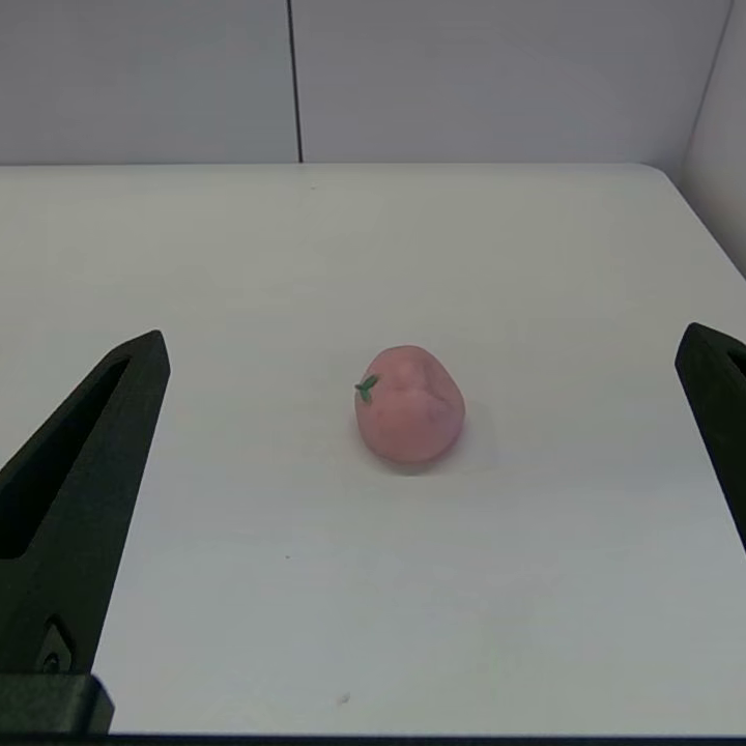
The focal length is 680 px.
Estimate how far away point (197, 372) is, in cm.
54.0
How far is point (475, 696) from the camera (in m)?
0.348
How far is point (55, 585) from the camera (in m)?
0.083
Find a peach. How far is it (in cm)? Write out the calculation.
Position in the image: (411, 405)
Edges: (378, 457), (440, 362)
Span in pixels = sqrt((440 - 378)^2 + (457 - 362)^2) = 113 px
Actual span: about 7.8 cm
Depth = focal length * actual span / span in pixels = 680 * 7.8 / 113 = 46.9 cm
